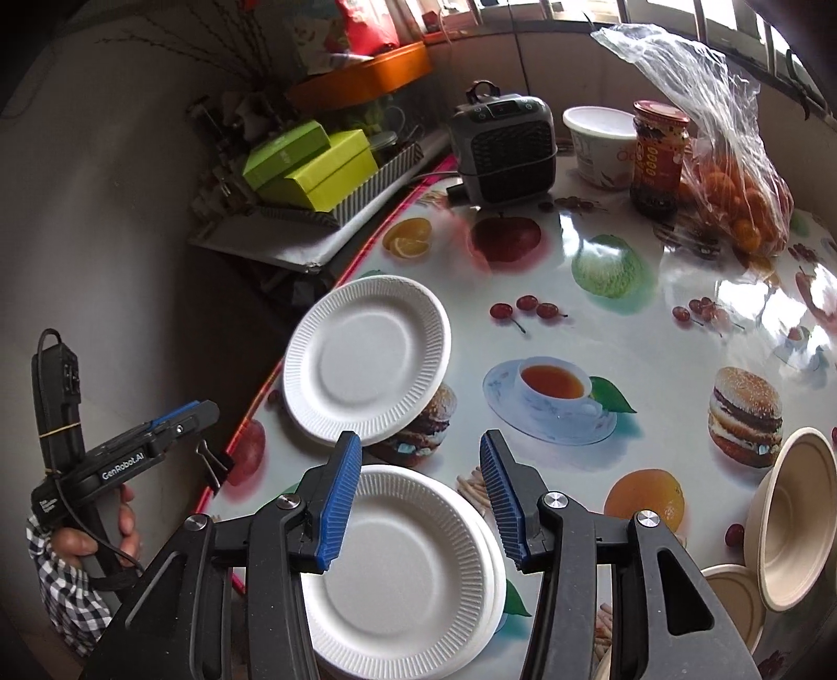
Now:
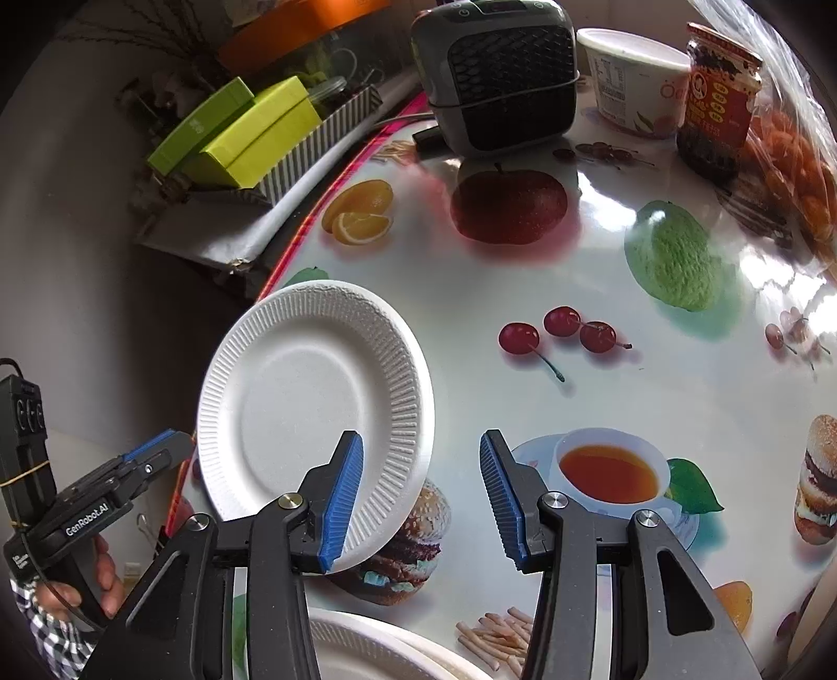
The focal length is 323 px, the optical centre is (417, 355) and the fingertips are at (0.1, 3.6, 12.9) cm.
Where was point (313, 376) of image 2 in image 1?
[376, 329]
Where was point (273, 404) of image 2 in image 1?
[347, 347]
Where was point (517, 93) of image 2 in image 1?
[513, 167]
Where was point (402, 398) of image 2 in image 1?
[434, 339]
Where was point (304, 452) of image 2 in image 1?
[366, 375]
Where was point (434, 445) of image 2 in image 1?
[449, 367]
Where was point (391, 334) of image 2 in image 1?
[431, 305]
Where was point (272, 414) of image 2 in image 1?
[345, 353]
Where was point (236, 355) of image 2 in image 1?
[319, 319]
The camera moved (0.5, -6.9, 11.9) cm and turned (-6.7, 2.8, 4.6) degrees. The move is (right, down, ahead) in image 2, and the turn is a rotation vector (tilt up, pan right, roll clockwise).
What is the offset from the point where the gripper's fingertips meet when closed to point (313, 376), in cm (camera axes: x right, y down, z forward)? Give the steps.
Same point in image 1: (376, 329)
Lens distortion: small
Without the rotation = (376, 329) rotated by (6.7, -2.8, -4.6) degrees = (356, 294)
Disparity in y = 294 - 376 = -82 px
Pixels from centre = 294 - 355 = -61 px
Depth = (focal length × move down - pixels from centre × move ahead) / disparity = (323 × (-6.9) - (-61) × 11.9) / (-82) = (-2228.7 - (-725.9)) / (-82) = -1502.8 / (-82) = 18.3 cm
Right of the camera ≈ -6.2 cm
Down from the camera ≈ 1.3 cm
From the fingertips = (right, down, depth) - fingertips = (-6.2, 1.3, 18.3) - (0.1, 3.6, 12.9) = (-6.3, -2.3, 5.4) cm
Would closing now pinch that exact spot? no
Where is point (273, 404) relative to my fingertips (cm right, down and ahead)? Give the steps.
Same point in image 1: (347, 347)
Lens distortion: small
Without the rotation = (347, 347) rotated by (6.7, -2.8, -4.6) degrees = (328, 315)
Disparity in y = 315 - 404 = -89 px
Pixels from centre = 315 - 355 = -40 px
Depth = (focal length × move down - pixels from centre × move ahead) / disparity = (323 × (-6.9) - (-40) × 11.9) / (-89) = (-2228.7 - (-476)) / (-89) = -1752.7 / (-89) = 19.7 cm
Right of the camera ≈ -9.5 cm
Down from the camera ≈ 3.2 cm
From the fingertips = (right, down, depth) - fingertips = (-9.5, 3.2, 19.7) - (0.1, 3.6, 12.9) = (-9.6, -0.4, 6.8) cm
Would closing now pinch that exact spot? no
